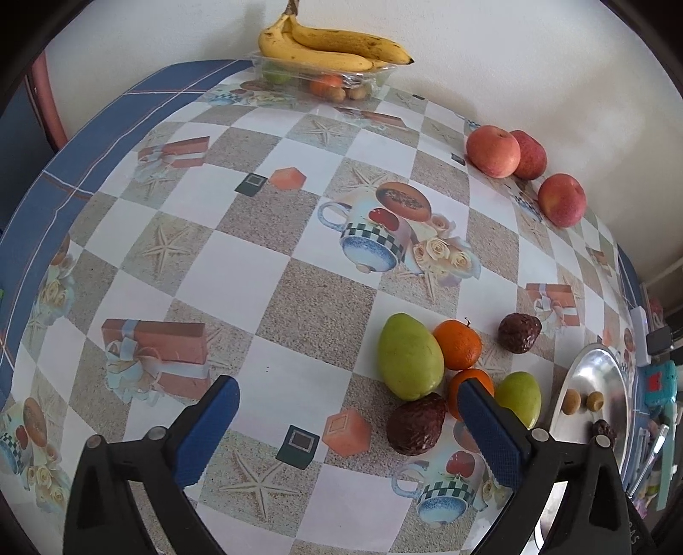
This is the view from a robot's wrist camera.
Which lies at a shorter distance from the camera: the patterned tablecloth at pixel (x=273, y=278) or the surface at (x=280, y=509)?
The surface at (x=280, y=509).
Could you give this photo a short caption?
Fruit scattered on a patterned tablecloth
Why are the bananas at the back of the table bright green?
They're yellow, not green.
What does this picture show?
A gripper with dark jaws reaches over a table with a checkered, printed cloth, where various fruits are spread out near a metal dish and a clear container topped with bananas.
